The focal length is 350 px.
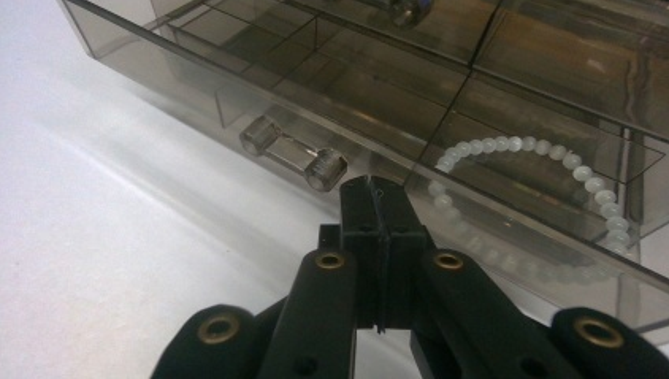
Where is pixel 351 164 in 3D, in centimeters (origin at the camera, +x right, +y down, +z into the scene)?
(0.5, -0.7, 9.5)

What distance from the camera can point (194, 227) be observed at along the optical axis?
150 mm

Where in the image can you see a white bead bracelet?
(536,168)

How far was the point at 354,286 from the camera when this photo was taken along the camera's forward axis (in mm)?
62

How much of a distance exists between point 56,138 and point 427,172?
0.613ft

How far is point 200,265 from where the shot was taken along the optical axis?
14.1 cm

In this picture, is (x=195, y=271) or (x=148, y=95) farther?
(x=148, y=95)

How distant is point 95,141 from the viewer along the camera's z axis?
0.567ft

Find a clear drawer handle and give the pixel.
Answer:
(292,154)

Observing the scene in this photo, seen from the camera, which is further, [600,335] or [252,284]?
[252,284]

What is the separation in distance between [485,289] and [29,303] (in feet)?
0.515

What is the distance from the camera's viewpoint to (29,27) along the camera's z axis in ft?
0.728

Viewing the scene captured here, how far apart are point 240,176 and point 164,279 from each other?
5.7 centimetres

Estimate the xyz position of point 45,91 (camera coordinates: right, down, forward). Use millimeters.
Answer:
(-162, -55, 191)

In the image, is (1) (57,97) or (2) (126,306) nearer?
(2) (126,306)

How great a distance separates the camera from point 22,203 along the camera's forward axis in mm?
150

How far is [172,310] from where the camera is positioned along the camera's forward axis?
5.11 inches

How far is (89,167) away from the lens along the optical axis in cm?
16.4

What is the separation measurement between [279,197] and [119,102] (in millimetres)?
111
